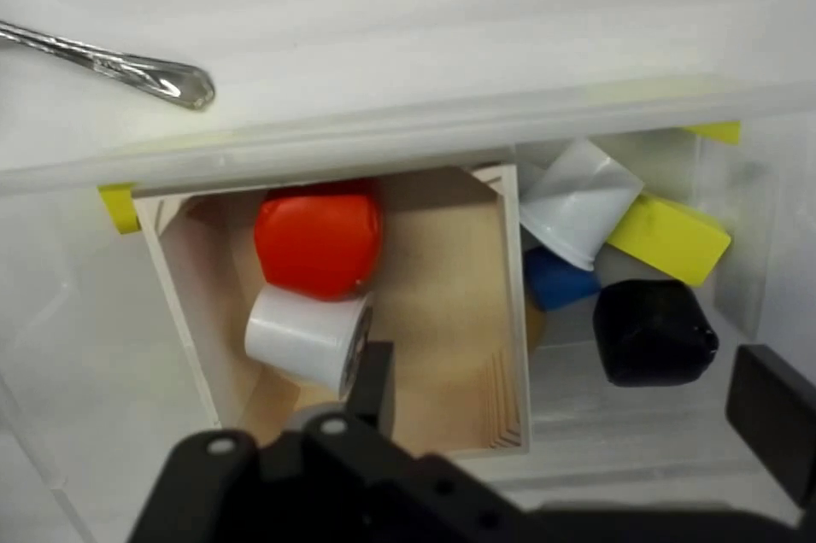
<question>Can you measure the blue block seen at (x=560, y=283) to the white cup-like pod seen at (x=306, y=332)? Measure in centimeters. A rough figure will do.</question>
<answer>I get 13 centimeters.</answer>
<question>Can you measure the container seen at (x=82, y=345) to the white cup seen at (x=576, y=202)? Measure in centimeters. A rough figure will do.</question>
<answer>I get 29 centimeters.</answer>
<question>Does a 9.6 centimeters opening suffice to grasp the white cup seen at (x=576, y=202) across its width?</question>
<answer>Yep</answer>
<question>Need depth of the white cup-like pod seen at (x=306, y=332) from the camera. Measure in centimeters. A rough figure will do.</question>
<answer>Roughly 26 centimeters.</answer>
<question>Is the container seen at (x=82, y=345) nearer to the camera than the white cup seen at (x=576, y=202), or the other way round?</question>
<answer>The white cup is closest.</answer>
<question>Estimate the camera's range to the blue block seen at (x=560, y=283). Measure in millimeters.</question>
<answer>Looks like 316 millimeters.</answer>
